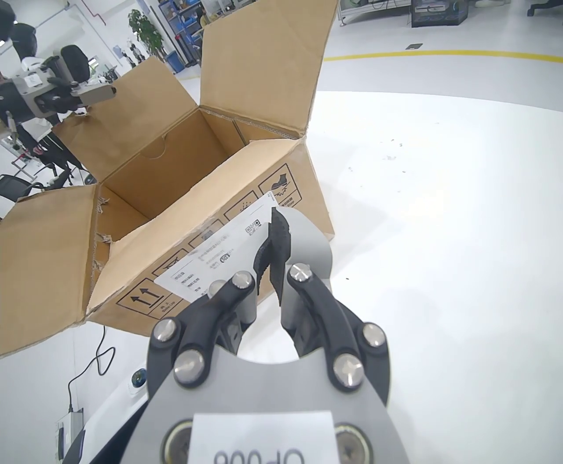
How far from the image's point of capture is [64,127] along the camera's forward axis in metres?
0.310

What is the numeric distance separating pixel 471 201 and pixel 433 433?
0.246 m

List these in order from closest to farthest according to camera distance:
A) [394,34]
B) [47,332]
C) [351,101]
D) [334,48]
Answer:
1. [47,332]
2. [351,101]
3. [394,34]
4. [334,48]

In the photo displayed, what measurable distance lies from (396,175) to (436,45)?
7.687ft

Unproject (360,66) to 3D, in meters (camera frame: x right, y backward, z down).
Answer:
(0.846, -1.929, -1.525)

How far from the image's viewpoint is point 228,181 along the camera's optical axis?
20.0 cm

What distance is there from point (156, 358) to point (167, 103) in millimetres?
416

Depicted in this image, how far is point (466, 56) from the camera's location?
4.614 ft

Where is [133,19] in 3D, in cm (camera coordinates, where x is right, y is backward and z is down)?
(-285.1, -396.3, -425.0)

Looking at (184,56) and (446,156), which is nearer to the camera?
(446,156)

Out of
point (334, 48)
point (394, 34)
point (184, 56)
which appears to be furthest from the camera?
point (184, 56)

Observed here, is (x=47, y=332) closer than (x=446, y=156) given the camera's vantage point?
Yes

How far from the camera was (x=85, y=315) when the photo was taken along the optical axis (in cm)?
16.3

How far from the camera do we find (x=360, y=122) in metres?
0.413

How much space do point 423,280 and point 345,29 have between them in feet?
12.267

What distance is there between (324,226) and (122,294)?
0.211 meters

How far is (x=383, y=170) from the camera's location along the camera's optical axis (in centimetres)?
32.4

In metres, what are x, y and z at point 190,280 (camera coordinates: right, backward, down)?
(-0.075, -0.193, 0.051)

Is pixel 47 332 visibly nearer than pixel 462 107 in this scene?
Yes

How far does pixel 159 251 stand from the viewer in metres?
0.171

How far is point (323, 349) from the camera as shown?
6.2 cm

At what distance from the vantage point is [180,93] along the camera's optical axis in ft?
1.182

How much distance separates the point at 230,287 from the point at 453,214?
11.32 inches
